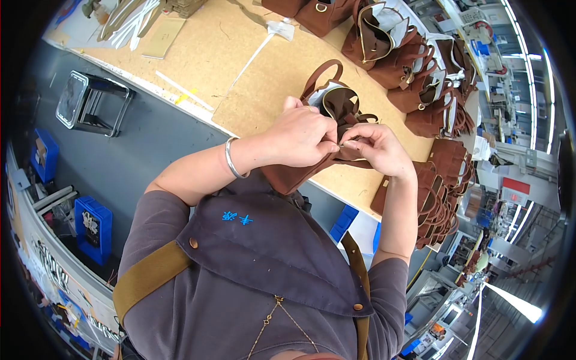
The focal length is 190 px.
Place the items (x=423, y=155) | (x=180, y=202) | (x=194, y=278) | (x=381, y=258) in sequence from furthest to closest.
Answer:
(x=423, y=155), (x=381, y=258), (x=180, y=202), (x=194, y=278)

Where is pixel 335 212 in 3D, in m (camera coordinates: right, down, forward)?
(0.395, 0.309, 1.543)

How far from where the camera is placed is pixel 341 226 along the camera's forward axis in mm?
1428

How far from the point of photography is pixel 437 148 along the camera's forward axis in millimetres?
714

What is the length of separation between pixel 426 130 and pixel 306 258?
71.0 centimetres

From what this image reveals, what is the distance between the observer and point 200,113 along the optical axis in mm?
441

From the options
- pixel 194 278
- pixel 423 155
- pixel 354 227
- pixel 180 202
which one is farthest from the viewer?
pixel 354 227

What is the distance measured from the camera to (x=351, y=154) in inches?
10.83

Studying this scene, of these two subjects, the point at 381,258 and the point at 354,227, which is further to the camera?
the point at 354,227

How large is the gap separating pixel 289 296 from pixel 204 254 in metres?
0.094

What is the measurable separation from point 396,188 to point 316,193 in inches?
47.72

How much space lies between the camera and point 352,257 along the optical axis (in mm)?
298

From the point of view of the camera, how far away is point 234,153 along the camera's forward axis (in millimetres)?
221

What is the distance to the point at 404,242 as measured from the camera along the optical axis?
0.273 metres

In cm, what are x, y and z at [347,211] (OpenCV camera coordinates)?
(49.5, 30.1, 152.1)

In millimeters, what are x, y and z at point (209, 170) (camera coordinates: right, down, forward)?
(-105, -9, 227)

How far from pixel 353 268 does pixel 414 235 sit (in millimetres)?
133

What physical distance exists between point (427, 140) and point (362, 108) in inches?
18.85

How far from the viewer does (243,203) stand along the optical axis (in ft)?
0.842

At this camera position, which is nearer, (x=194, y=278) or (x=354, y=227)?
(x=194, y=278)

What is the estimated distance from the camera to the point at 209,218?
0.671 feet

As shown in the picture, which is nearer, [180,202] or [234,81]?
[180,202]

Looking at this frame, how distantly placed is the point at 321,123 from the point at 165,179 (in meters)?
0.232
